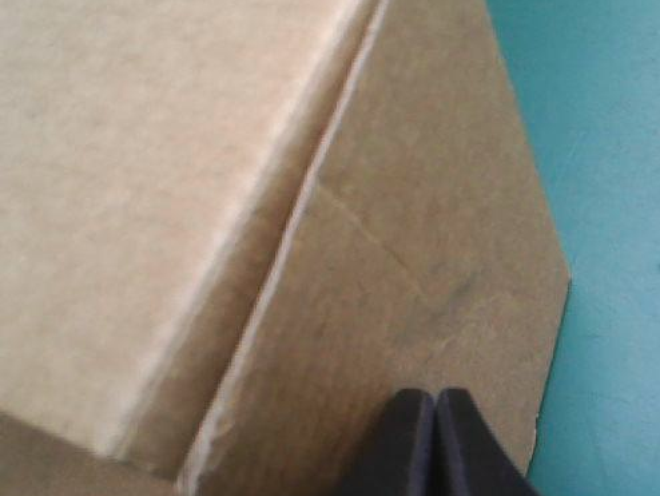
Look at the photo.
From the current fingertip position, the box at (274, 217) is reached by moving 0.02 meters to the left, 0.05 meters up and 0.03 meters back.
